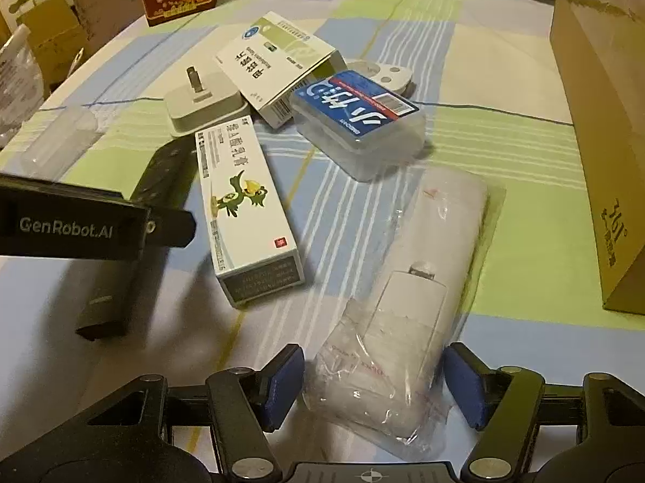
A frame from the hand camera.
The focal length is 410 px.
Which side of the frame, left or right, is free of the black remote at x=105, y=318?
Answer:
right
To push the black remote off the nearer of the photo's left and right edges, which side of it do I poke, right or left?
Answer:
right
